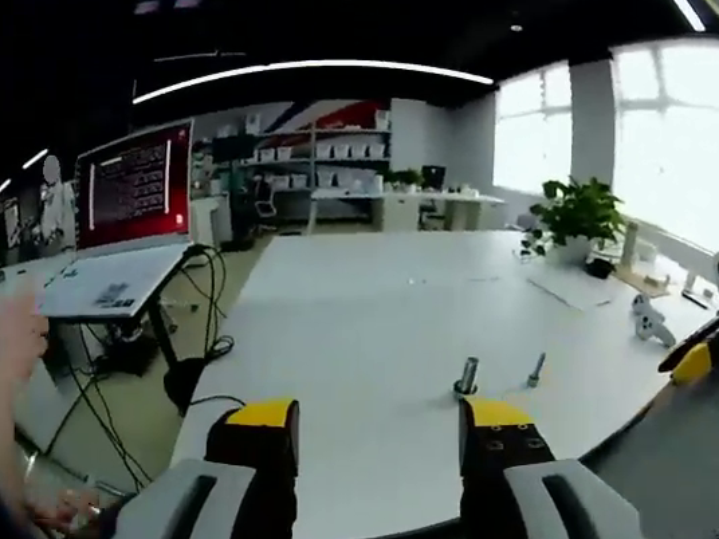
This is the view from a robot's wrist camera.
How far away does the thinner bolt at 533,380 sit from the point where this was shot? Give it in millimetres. 364 mm.
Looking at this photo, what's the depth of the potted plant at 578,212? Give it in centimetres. 81 cm.
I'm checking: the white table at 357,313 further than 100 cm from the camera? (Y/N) N.
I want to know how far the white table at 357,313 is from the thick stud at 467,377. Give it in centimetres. 31 cm.
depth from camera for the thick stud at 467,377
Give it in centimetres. 35 cm.
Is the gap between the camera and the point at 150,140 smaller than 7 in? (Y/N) N.
